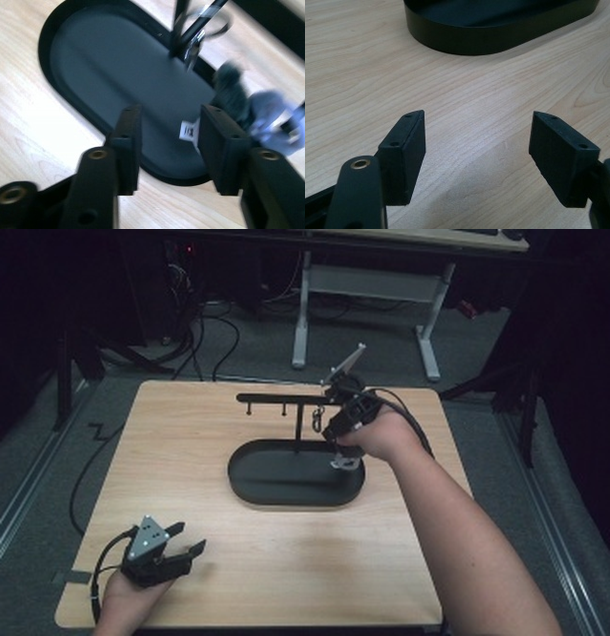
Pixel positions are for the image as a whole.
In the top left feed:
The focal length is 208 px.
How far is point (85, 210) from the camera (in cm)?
4.9
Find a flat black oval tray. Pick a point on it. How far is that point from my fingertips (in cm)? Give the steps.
Where the fingertips would meet: pixel (170, 126), depth ≈ 11.2 cm
Flat black oval tray: pixel (95, 61), depth ≈ 28.9 cm
Ahead = object depth - fingertip depth = 28.9 - 11.2 = 17.7 cm
Right of the fingertips ≈ -9.0 cm
Down from the fingertips ≈ -8.0 cm
Total distance = √(ahead² + right² + down²) = √(17.7² + (-9.0)² + (-8.0)²) = 21.4 cm
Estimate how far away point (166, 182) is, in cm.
27.9
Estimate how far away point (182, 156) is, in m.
0.281
